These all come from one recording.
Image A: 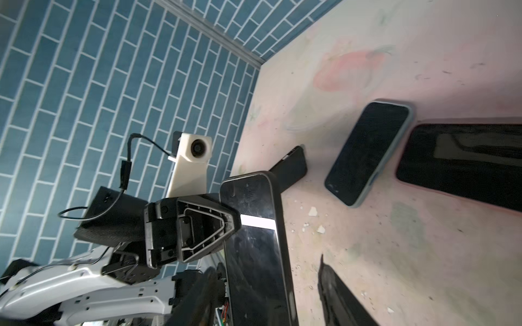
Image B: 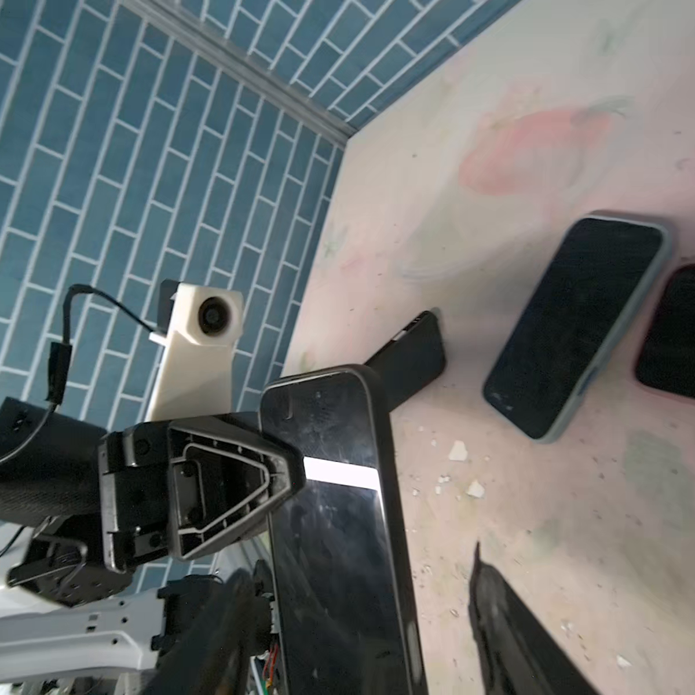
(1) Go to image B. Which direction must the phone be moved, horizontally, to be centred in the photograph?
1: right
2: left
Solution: 2
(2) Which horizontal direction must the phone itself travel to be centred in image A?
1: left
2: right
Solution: 1
